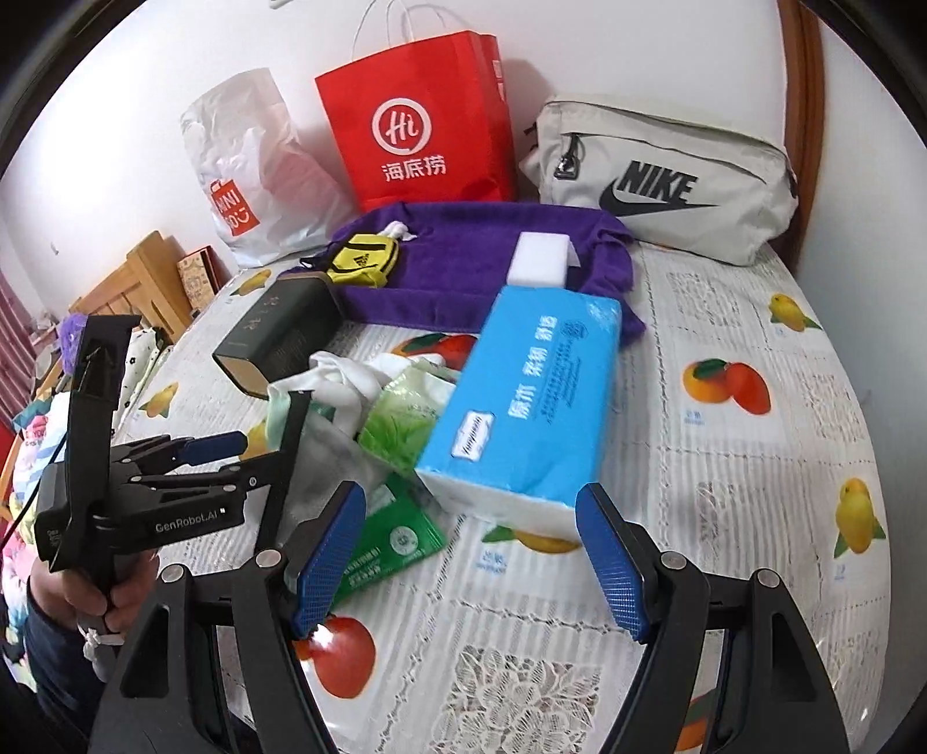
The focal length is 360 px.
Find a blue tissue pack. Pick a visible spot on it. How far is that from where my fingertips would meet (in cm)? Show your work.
Where the fingertips would meet: pixel (474, 492), depth ≈ 12.9 cm
Blue tissue pack: pixel (528, 401), depth ≈ 18.3 cm
Ahead = object depth − fingertip depth = 18.3 − 12.9 = 5.4 cm
Right of the fingertips ≈ 2.8 cm
Down from the fingertips ≈ -3.3 cm
Distance = √(ahead² + right² + down²) = √(5.4² + 2.8² + (-3.3)²) = 6.9 cm
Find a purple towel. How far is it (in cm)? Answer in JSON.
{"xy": [458, 261], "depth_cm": 38.8}
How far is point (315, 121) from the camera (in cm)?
44.9
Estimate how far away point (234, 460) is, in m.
0.262
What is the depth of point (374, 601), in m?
0.180
